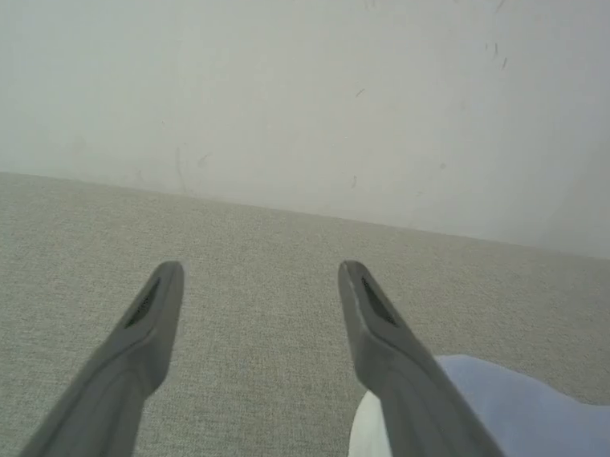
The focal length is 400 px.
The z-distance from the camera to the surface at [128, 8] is 445 mm.
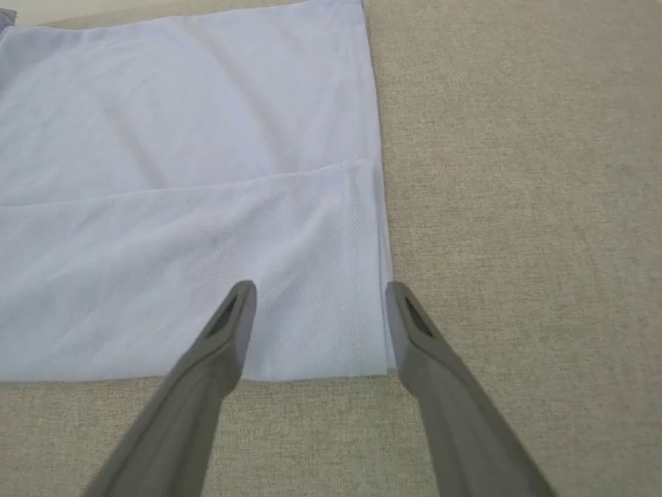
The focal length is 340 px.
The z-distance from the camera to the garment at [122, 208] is 200 mm.
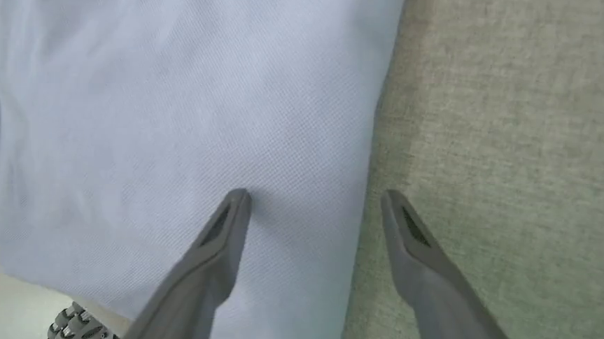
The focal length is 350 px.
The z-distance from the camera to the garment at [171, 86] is 129 mm.
